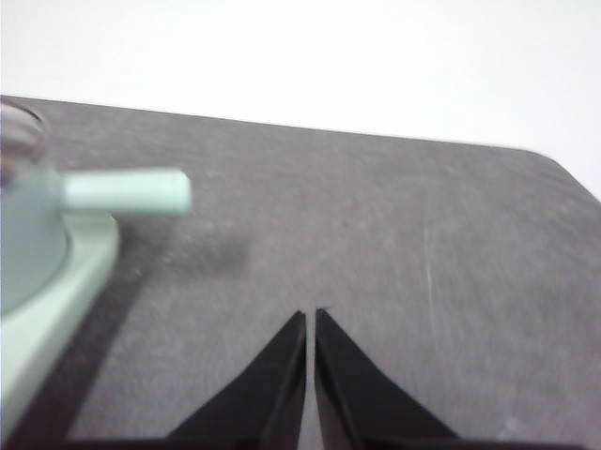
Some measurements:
Q: From this vantage point, how far off is the point at (117,187)?
A: Approximately 27.2 cm
Q: Is the point at (12,224) more than 9 cm from where the picture was taken?
A: Yep
Q: Could you check which is nearer to the camera, the point at (579,360) or the point at (177,117)?
A: The point at (579,360)
